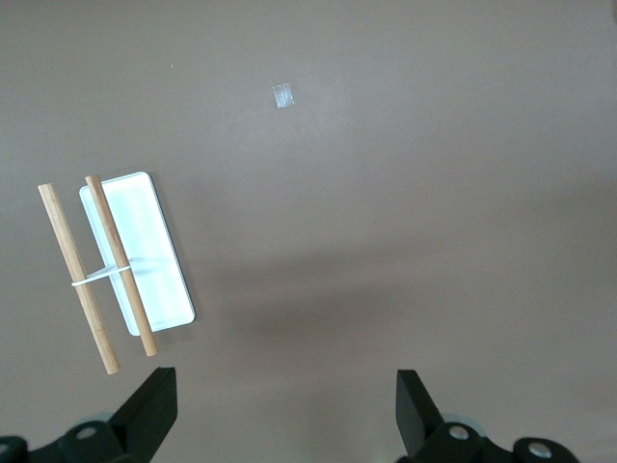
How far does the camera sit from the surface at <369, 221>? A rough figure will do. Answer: Approx. 57 centimeters.
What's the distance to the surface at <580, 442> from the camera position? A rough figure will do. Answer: Approx. 64 centimeters.
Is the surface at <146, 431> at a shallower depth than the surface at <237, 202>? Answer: Yes.
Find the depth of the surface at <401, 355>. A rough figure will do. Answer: Approx. 61 centimeters.
